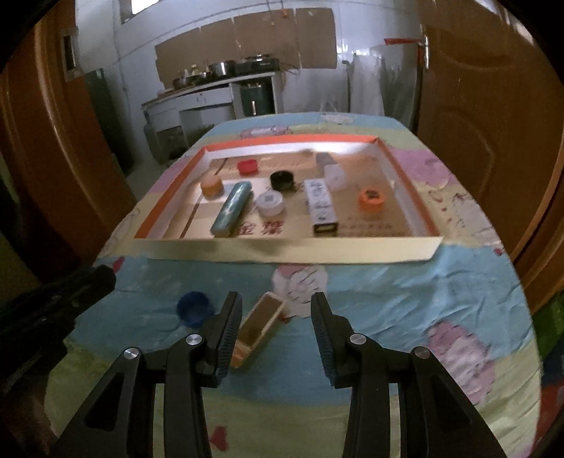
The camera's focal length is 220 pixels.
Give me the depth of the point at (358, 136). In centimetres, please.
29.9cm.
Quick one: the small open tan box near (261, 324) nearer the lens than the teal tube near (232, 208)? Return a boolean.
True
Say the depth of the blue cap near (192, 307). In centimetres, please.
16.1cm.
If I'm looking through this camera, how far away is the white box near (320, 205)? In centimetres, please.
21.6cm.
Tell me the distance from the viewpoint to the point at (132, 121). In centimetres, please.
189.7cm.
